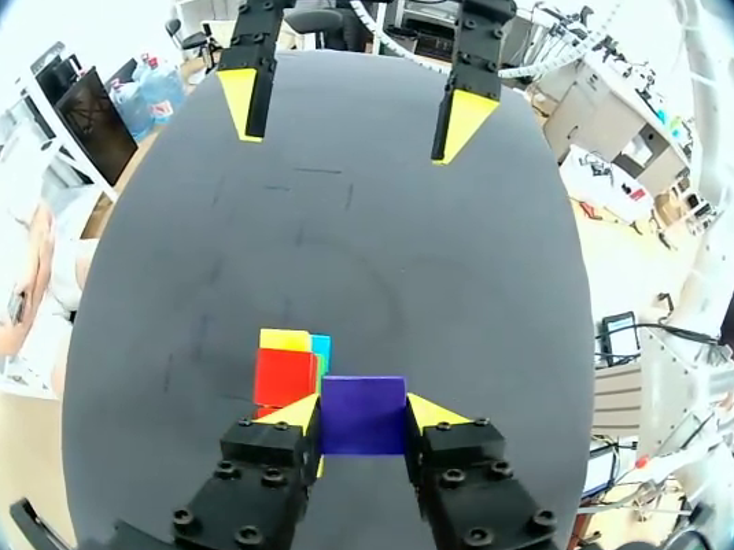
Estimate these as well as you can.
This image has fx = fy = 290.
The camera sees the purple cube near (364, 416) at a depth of 9.6 centimeters.
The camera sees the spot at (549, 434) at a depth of 24.1 centimeters.
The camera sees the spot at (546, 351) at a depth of 27.8 centimeters.
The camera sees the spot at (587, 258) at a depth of 128.8 centimeters.
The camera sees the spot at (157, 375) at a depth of 22.5 centimeters.
